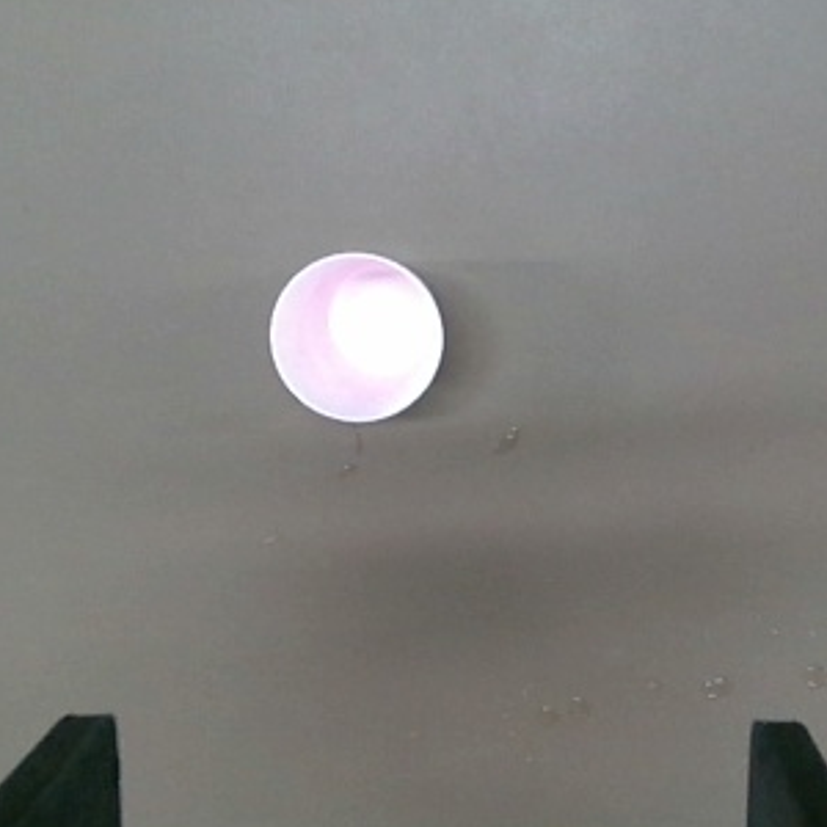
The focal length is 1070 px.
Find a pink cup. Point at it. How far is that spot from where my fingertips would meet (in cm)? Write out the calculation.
Where the fingertips would meet: pixel (440, 743), depth ~ 16.4 cm
Pink cup: pixel (354, 321), depth ~ 54.6 cm
Forward = object depth - fingertip depth = 54.6 - 16.4 = 38.2 cm
Right of the fingertips ~ -6.8 cm
Down from the fingertips ~ -7.2 cm
Distance = sqrt(forward**2 + right**2 + down**2) = sqrt(38.2**2 + (-6.8)**2 + (-7.2)**2) = 39.5 cm
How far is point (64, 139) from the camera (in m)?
0.546
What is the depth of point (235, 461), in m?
0.568
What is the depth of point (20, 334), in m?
0.560
